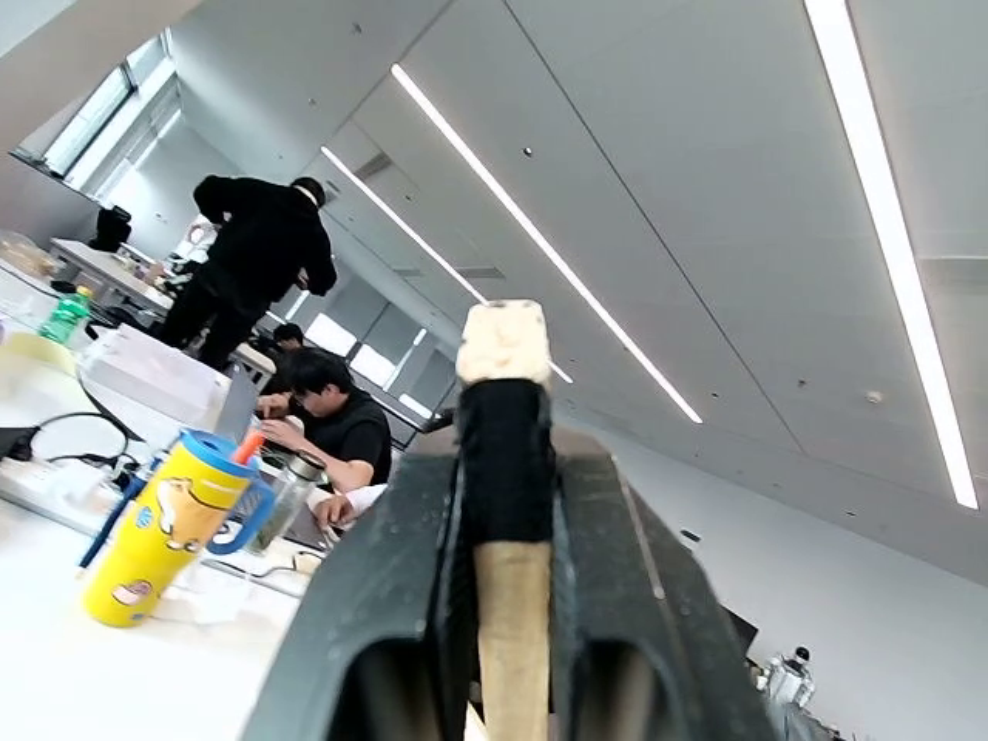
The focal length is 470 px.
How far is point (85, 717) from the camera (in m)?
0.379
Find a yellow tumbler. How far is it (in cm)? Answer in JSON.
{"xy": [173, 521], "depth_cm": 49.2}
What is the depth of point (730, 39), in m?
1.664
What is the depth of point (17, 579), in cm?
46.0
